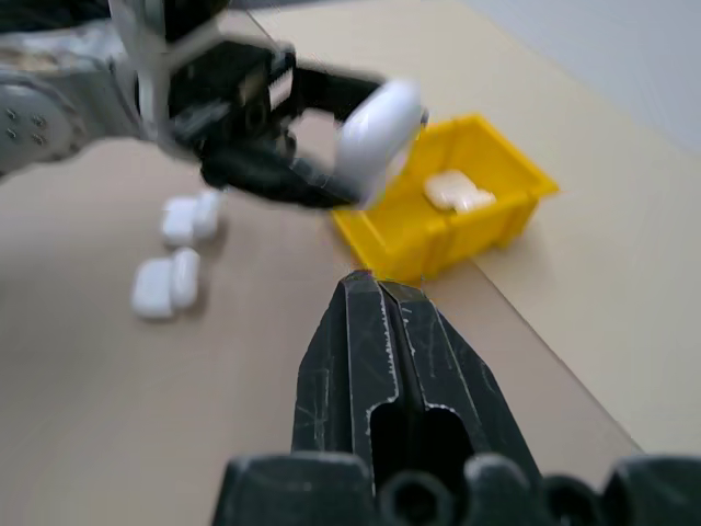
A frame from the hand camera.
Which is the closer of the two, the surface at (632, 467) or the surface at (472, 264)?

The surface at (632, 467), it seems.

Distance of the surface at (445, 294) from the lens in centimetres? Round it.

Approximately 37 centimetres.

Are the camera and the surface at (471, 233) separated by more than 70 centimetres? Yes or no?

No.

Given the surface at (624, 448) and the surface at (219, 133), return the one farther from the camera.

the surface at (624, 448)

Is the gap between the camera and the surface at (290, 78) smaller than 40 centimetres? Yes or no?

Yes.

Estimate the distance that separates the surface at (445, 294) and the surface at (219, 133). [centimetres] Round it.

Somewhere around 25 centimetres.

